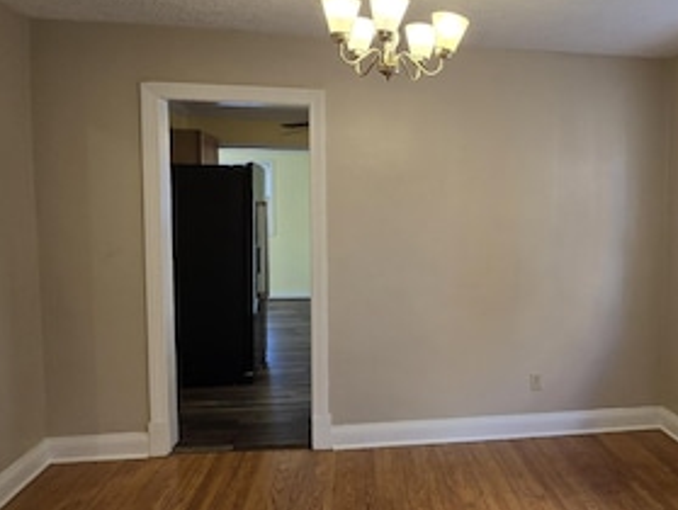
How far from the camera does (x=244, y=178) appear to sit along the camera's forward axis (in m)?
5.37

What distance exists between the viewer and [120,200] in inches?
151

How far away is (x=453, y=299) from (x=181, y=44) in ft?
7.09

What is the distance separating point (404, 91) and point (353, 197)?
719 millimetres

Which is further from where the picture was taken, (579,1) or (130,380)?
(130,380)

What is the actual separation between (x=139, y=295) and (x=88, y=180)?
27.3 inches

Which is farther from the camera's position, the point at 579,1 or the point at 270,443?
the point at 270,443

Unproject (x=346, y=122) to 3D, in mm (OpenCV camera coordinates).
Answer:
(92, -800, 3724)

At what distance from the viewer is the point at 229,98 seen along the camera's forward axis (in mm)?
3739

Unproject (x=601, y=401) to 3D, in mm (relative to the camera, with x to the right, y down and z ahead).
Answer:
(1757, 978, 3779)

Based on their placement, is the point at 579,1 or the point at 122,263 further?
the point at 122,263

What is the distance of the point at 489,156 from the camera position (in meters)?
3.69

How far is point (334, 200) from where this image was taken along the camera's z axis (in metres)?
3.77

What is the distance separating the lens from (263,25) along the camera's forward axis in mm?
3516

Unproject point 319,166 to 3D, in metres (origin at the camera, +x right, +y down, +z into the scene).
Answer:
(-0.06, -0.53, 3.73)

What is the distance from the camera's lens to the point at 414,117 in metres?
3.69

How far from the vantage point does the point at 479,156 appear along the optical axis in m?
3.69

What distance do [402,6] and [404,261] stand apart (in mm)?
1993

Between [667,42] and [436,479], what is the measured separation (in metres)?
2.85

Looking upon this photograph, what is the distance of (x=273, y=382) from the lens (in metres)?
5.54

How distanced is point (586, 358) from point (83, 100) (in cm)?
335
